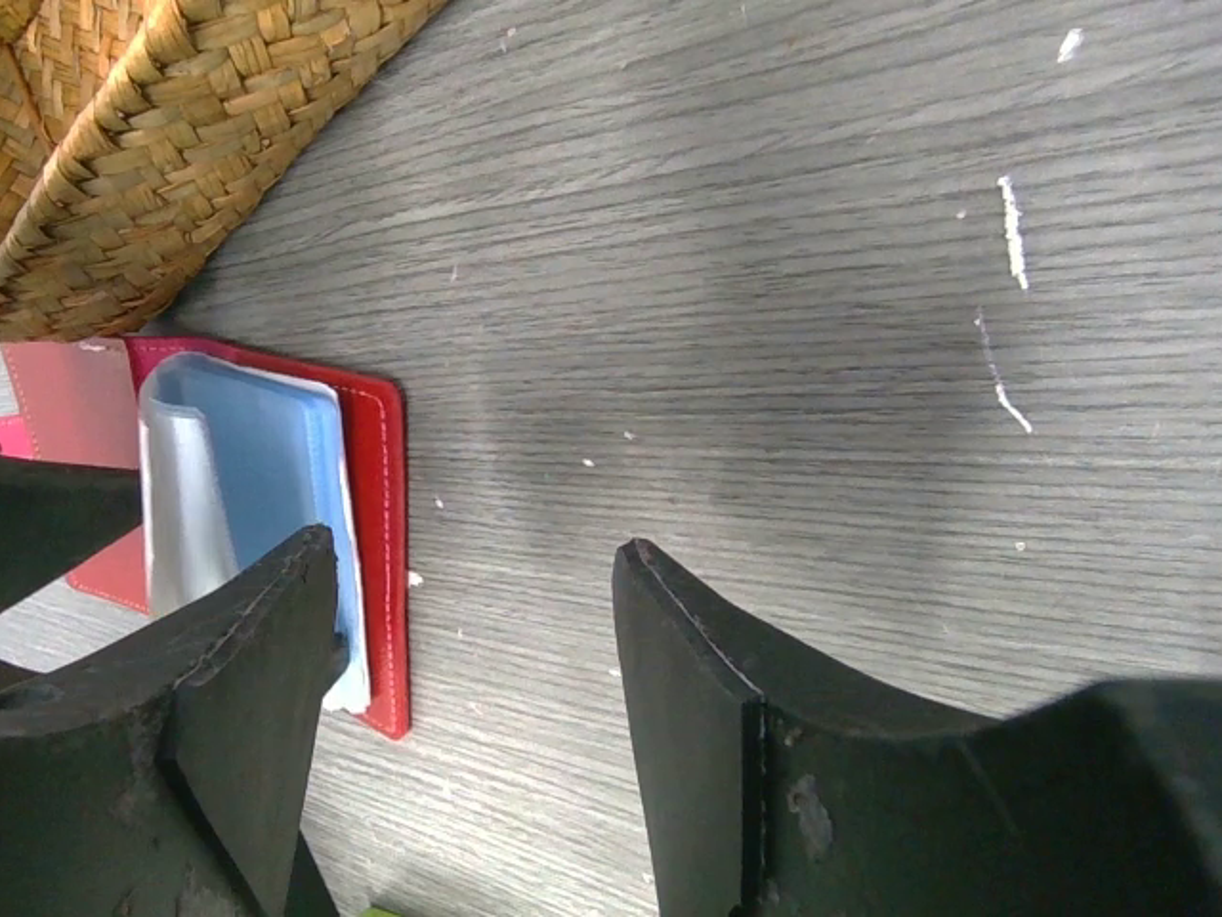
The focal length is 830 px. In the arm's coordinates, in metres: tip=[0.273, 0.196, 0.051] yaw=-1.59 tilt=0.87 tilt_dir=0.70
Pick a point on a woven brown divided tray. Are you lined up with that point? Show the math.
Woven brown divided tray: at (48, 90)
Spot straight below the gripper: (584, 502)
Offset right in the image ≈ -0.190 m
Offset up in the image ≈ 0.099 m
Image right, in the arm's axes = (cos(yaw), sin(yaw)) = (cos(-1.59), sin(-1.59)) = (-0.019, -1.000)
Image up, in the arm's axes = (-sin(yaw), cos(yaw)) = (1.000, -0.019)
Move = offset right × image right + offset up × image up = -0.190 × (-0.019, -1.000) + 0.099 × (1.000, -0.019) = (0.103, 0.188) m
Target = tip + move = (0.273, 0.196) + (0.103, 0.188) = (0.376, 0.384) m
Length of the move = √(0.103² + 0.188²) = 0.214 m
Lined up (within 0.02 m)? 0.214 ≥ 0.02, so no
